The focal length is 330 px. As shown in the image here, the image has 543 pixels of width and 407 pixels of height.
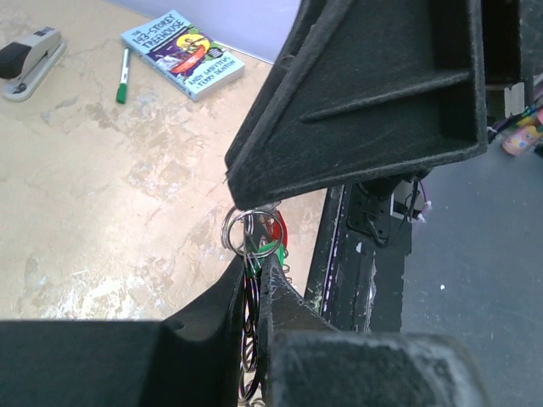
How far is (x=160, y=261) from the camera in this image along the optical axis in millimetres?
430

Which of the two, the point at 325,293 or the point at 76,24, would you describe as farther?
the point at 76,24

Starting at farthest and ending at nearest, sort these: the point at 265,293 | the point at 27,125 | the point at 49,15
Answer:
the point at 49,15 > the point at 27,125 > the point at 265,293

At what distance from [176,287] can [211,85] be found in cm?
36.8

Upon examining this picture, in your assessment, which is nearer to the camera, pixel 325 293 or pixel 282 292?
pixel 282 292

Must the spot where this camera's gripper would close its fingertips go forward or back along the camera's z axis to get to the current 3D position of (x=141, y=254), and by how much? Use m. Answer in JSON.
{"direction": "forward", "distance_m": 0.281}

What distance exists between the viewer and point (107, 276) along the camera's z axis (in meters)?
0.404

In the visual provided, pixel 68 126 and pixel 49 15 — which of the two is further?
pixel 49 15

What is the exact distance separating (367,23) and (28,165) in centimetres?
51.6

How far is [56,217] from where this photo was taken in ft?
1.400

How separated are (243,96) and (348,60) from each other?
0.561 metres

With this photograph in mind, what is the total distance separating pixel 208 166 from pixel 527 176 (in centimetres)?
67.0

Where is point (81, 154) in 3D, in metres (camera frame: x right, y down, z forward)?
(-0.287, -0.076, 0.482)

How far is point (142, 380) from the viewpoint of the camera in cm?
3.2

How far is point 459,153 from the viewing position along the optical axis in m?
0.099

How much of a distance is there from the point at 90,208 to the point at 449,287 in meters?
0.538

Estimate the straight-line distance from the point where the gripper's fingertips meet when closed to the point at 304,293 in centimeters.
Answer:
32.7

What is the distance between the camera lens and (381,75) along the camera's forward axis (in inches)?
3.99

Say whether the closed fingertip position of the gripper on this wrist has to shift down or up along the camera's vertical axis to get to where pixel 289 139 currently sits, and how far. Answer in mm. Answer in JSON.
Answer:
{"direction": "up", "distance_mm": 46}

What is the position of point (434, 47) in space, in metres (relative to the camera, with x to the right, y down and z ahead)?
(0.048, -0.048, 0.099)

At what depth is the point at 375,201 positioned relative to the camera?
557mm

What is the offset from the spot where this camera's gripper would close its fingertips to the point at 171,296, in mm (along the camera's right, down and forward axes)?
(-122, 88, 263)

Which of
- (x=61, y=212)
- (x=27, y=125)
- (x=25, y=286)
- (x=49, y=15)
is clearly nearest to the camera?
(x=25, y=286)

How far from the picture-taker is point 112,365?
0.030 meters

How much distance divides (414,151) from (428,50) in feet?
0.101

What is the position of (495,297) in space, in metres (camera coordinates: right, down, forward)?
(0.348, 0.144, 0.518)

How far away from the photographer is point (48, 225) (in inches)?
16.50
